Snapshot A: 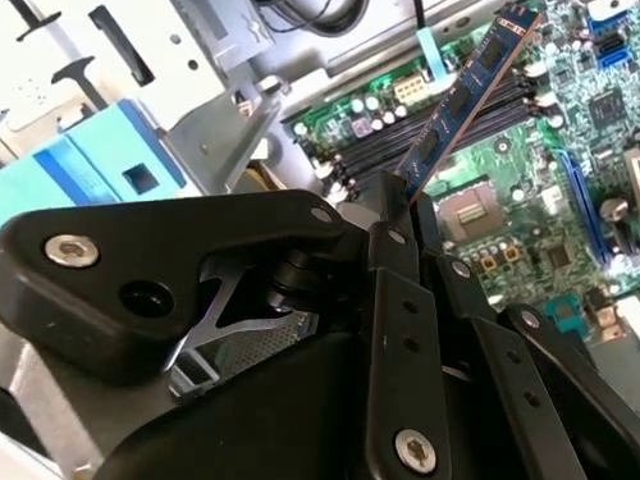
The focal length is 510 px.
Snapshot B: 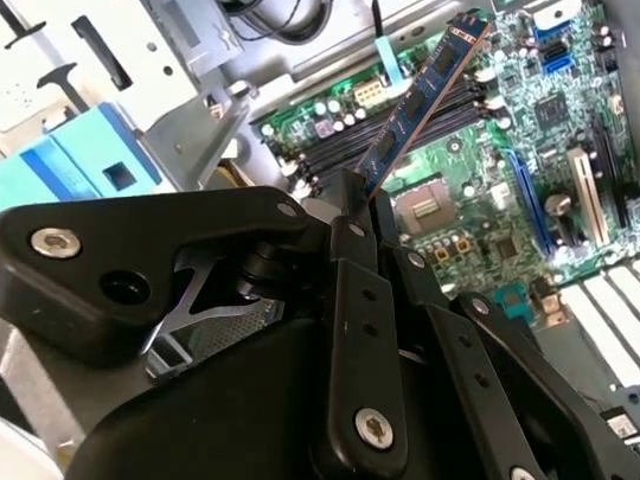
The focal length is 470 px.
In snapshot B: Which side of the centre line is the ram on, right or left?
right

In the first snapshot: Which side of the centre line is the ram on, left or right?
right

